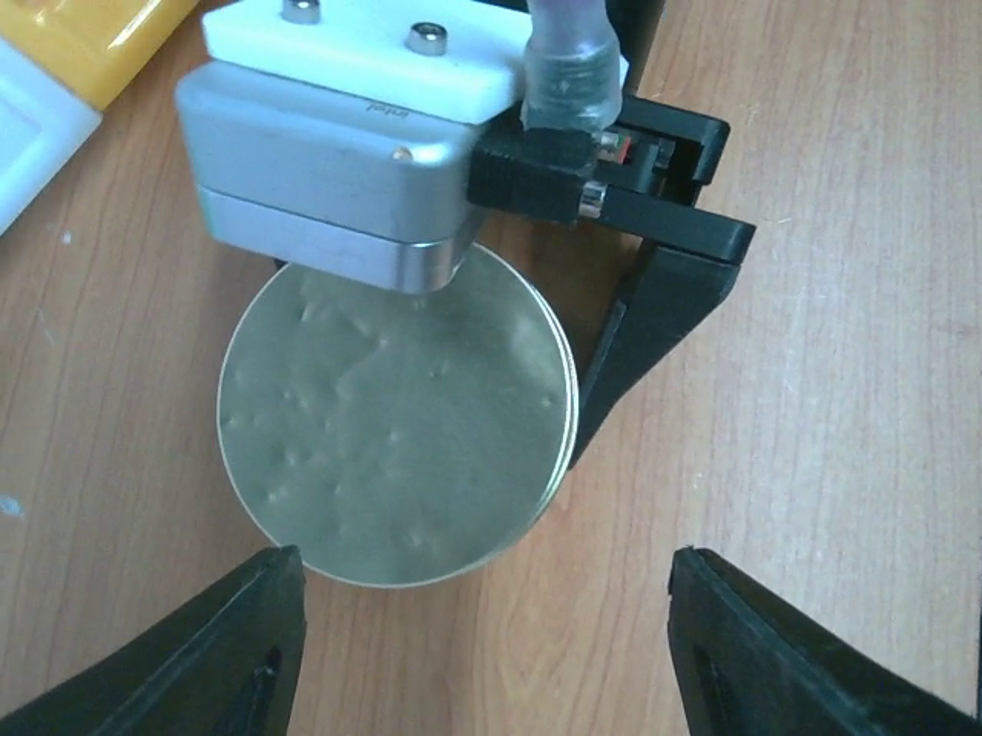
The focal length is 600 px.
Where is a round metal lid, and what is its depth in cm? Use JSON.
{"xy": [395, 436], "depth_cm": 13.3}
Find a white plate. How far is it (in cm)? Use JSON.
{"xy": [361, 68], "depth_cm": 8.0}
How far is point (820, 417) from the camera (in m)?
0.188
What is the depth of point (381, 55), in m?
0.080
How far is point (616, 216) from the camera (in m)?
0.129
